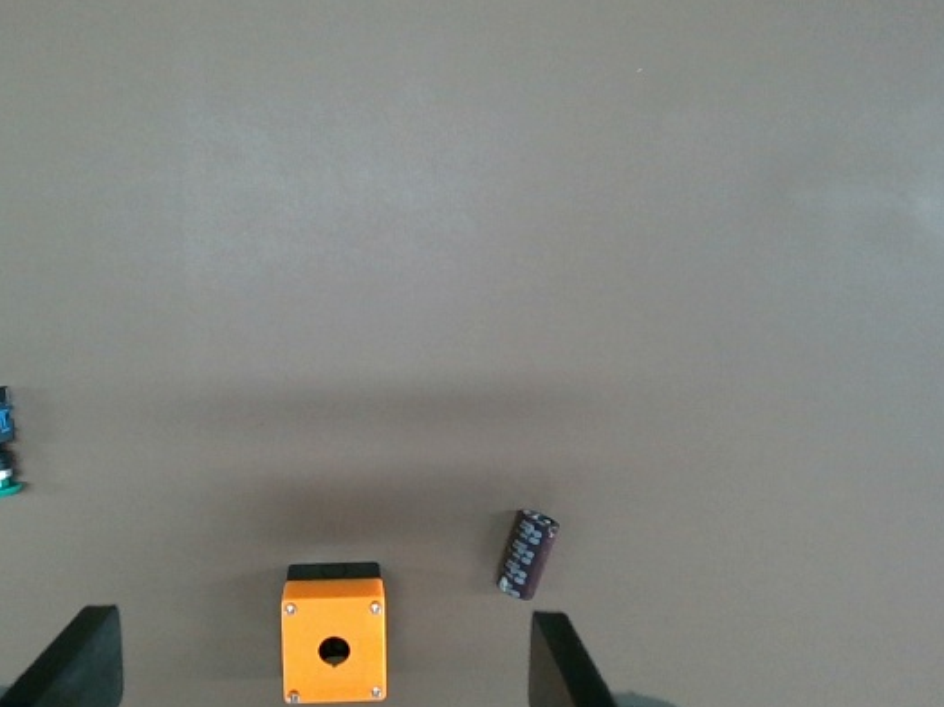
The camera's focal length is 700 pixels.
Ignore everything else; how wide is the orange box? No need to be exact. 71 millimetres
